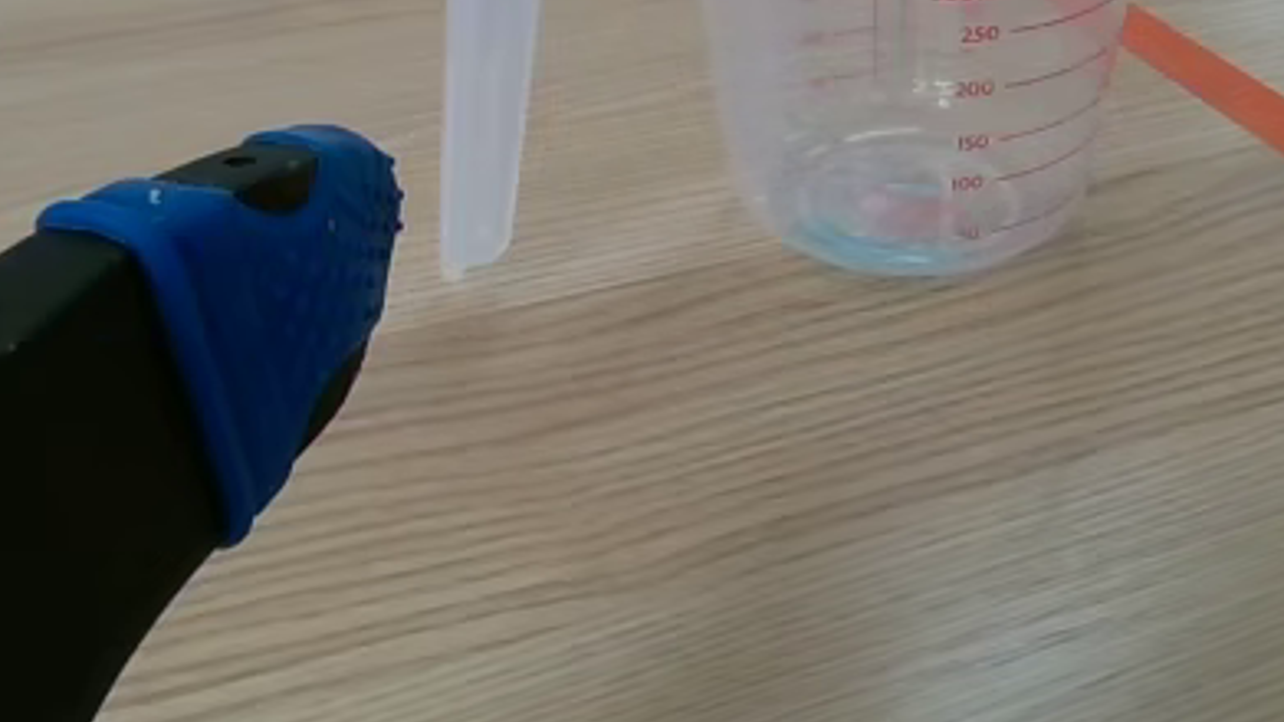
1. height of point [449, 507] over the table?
It's 0cm up.
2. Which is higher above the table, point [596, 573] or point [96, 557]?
It's point [96, 557].
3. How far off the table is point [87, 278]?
Its height is 10cm.
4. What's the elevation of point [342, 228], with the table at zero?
Its height is 9cm.
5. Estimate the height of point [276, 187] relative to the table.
Its height is 9cm.
